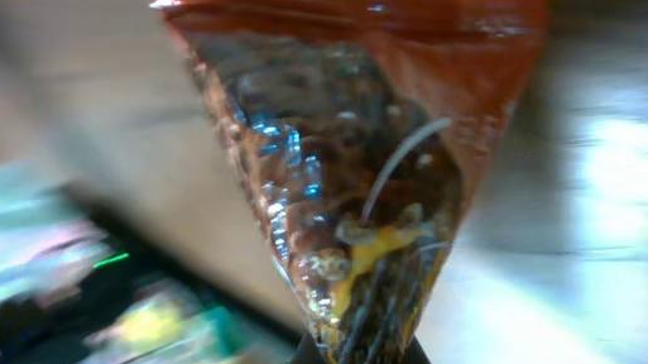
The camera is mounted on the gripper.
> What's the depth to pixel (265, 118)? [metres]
0.081 metres.
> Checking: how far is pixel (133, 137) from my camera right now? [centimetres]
27.6 centimetres.
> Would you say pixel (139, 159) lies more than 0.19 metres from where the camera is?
Yes.
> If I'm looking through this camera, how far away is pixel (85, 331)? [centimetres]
38.5 centimetres.
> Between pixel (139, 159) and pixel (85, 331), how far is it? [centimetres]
19.5 centimetres.
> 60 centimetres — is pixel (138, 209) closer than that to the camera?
Yes.
